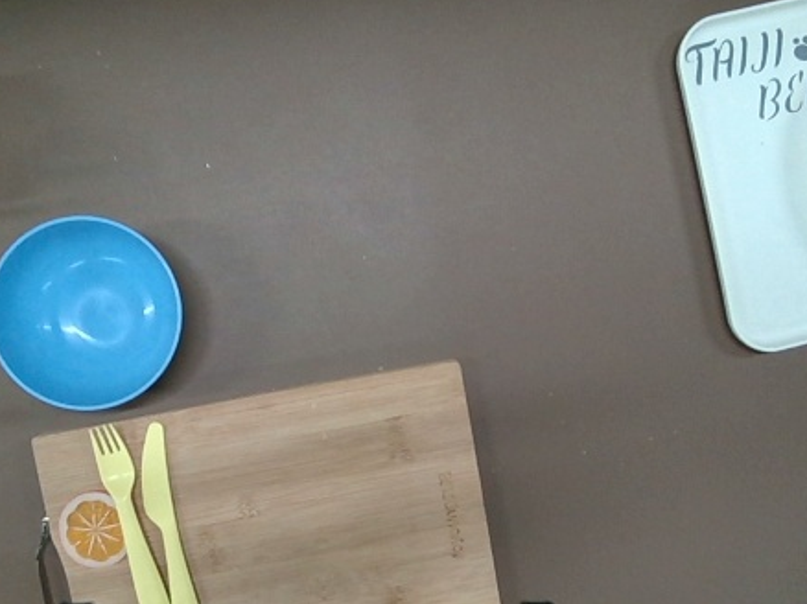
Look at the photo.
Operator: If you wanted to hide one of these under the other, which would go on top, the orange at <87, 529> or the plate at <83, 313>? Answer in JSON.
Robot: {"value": "the plate"}
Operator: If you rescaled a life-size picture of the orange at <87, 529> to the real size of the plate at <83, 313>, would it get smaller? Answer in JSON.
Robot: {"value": "no"}
